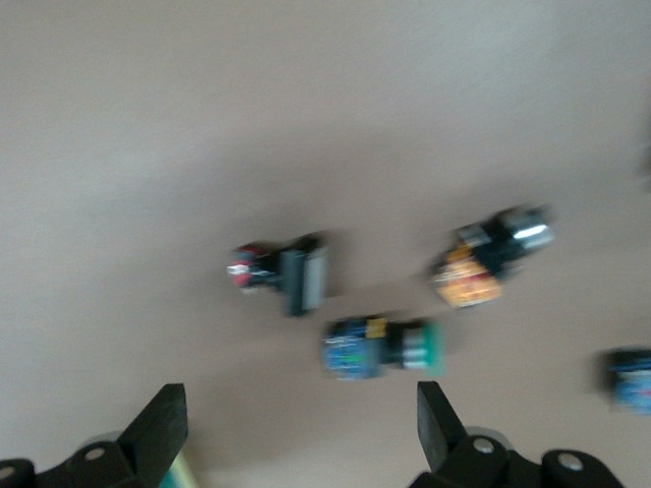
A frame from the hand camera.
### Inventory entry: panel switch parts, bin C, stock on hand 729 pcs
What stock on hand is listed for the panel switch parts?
729 pcs

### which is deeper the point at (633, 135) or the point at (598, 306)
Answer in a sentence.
That's the point at (598, 306).

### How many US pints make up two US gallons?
16 pints

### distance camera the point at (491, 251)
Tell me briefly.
About 24 cm.

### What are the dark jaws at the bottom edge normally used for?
They are used to grasp and hold objects.

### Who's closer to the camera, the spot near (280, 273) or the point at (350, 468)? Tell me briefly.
Looks like the spot near (280, 273).

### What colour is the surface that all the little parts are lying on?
The surface is a pale grey.

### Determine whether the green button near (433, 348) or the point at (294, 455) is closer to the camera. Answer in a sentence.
That would be the green button near (433, 348).

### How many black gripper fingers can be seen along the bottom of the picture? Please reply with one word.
Two

